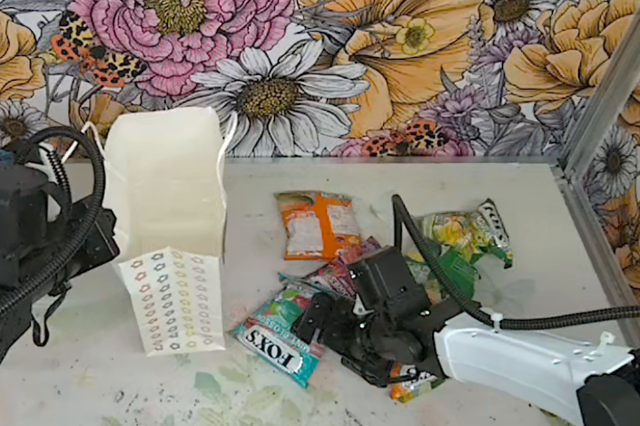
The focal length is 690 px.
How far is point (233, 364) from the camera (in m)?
0.983
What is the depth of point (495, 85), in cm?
115.9
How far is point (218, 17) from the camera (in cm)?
105.3
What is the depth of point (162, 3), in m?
1.037
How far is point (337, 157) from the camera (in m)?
1.290
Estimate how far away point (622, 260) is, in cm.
115.3
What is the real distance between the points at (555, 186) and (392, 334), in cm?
67.5
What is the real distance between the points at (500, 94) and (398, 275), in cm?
58.2
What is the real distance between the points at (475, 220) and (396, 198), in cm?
35.2
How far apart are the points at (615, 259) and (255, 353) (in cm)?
65.5
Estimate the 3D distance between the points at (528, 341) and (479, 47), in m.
0.651
